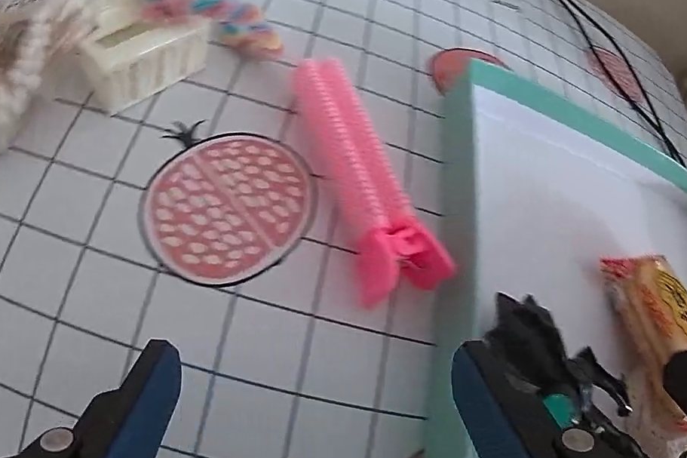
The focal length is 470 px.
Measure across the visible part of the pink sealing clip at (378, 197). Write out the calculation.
Physical size ≈ 9.7 cm
Edges: (333, 58), (405, 276)
Size in pixels = √((405 - 333)² + (276 - 58)²) = 230 px
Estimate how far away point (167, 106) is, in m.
0.190
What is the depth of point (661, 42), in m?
0.417
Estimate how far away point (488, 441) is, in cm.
8.5
